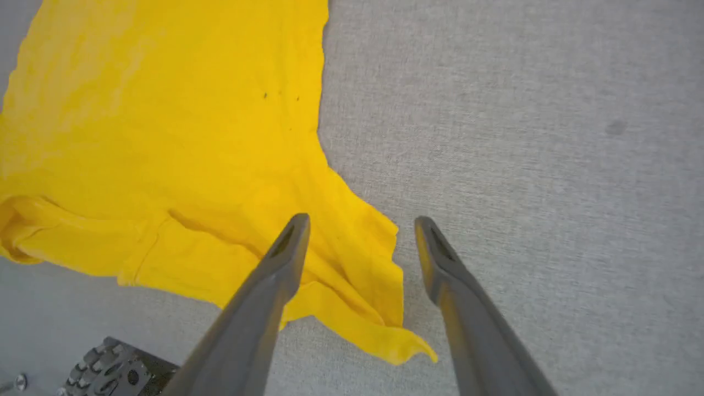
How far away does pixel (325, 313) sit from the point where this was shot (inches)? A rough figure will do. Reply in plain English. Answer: Pixel (325, 313) appears at a camera distance of 6 in.
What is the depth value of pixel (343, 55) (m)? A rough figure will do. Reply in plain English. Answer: Pixel (343, 55) lies at roughly 0.17 m from the camera.
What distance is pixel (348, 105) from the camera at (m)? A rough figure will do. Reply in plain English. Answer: The camera sees pixel (348, 105) at a depth of 0.17 m.
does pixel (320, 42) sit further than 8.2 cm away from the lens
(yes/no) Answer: yes
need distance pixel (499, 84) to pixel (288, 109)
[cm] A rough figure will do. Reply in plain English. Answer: The distance separating pixel (499, 84) and pixel (288, 109) is roughly 13 cm.
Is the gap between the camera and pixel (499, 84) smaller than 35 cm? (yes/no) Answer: yes
